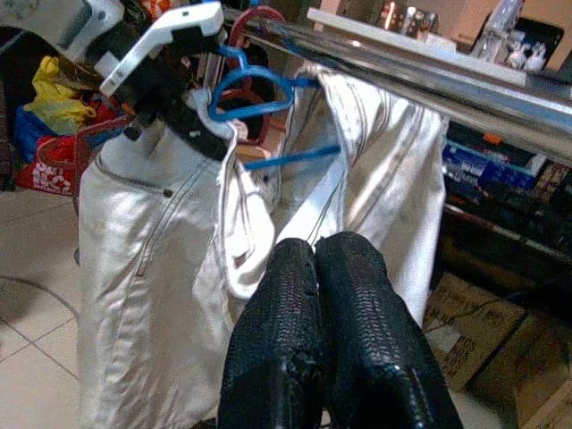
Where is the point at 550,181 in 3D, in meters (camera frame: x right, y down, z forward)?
(0.834, -0.086, 1.125)

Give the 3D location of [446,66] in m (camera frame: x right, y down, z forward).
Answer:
(0.069, -0.061, 0.153)

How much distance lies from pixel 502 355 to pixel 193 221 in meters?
1.123

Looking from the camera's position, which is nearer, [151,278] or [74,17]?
[74,17]

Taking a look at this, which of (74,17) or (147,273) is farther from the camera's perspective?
(147,273)

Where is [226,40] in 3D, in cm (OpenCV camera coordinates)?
(-5.9, -16.8, 35.9)

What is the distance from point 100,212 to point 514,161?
3.590 feet

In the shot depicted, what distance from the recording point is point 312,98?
314mm

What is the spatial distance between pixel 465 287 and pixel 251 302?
115.6 cm

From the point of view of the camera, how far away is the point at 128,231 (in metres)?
0.385

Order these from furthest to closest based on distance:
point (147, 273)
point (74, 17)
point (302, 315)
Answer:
point (147, 273)
point (74, 17)
point (302, 315)

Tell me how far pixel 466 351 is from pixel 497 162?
0.592m

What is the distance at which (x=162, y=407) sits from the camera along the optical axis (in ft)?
1.570

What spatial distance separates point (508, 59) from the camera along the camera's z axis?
1.269 metres

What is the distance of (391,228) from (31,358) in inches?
41.61

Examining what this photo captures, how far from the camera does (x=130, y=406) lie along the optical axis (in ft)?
1.454

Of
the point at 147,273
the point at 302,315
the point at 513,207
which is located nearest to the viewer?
the point at 302,315

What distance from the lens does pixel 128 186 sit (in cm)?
38.3

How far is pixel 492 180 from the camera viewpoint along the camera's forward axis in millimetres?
1025

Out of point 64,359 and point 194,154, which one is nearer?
point 194,154

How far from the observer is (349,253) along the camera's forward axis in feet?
0.265

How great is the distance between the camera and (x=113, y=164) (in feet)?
1.246

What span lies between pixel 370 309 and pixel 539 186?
4.310 feet
